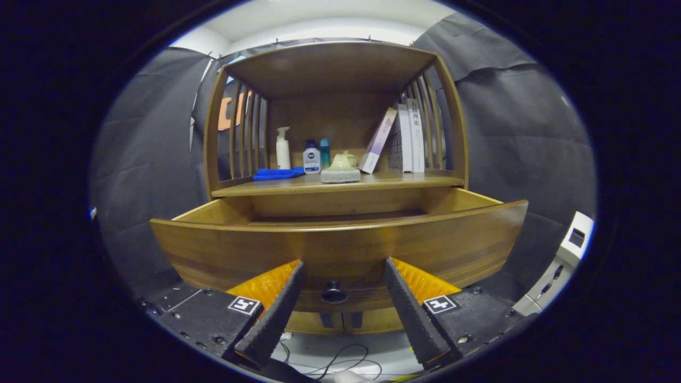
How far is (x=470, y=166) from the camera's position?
73.8 centimetres

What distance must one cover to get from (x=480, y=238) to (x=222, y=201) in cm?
43.6

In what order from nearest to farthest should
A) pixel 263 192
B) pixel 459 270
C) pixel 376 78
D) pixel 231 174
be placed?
pixel 459 270
pixel 263 192
pixel 231 174
pixel 376 78

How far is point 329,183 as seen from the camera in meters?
0.298

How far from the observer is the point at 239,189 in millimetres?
288

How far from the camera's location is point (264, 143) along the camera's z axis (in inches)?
22.36

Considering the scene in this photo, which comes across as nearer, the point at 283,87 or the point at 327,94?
the point at 283,87

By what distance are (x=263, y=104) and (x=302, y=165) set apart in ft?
1.111

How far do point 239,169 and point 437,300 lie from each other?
51.4 centimetres

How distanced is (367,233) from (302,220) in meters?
0.325

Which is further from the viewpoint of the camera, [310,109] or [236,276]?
[310,109]

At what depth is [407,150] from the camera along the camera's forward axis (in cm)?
45.8

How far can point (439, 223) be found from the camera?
0.133 m

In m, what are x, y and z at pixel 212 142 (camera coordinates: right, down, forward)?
(-0.287, -0.128, 0.268)

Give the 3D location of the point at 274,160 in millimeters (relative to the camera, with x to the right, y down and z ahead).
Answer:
(-272, -150, 610)

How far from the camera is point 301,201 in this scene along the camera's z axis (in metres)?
0.439

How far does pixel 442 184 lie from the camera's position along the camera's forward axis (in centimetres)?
28.7

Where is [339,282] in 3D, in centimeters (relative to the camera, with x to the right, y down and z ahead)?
(-0.6, 9.8, 14.5)

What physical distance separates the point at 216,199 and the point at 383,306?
1.229 feet

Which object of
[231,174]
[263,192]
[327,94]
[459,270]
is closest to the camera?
[459,270]

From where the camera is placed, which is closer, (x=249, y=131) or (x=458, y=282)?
(x=458, y=282)

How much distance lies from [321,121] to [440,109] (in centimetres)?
79.7

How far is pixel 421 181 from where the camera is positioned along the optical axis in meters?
0.298
